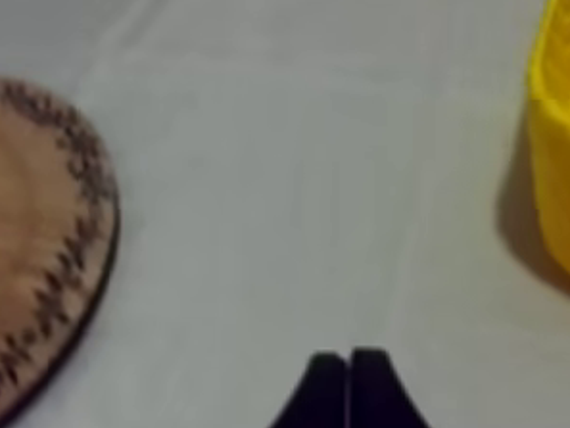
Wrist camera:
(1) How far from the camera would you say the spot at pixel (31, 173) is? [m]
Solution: approx. 0.418 m
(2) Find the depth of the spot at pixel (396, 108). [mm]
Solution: approx. 459 mm
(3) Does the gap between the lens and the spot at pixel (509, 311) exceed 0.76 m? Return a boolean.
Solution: false
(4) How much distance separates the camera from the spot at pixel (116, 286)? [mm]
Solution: approx. 367 mm
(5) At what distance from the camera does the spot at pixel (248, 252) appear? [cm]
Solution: approx. 38.0 cm
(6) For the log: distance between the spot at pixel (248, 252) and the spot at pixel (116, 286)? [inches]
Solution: approx. 2.7 in
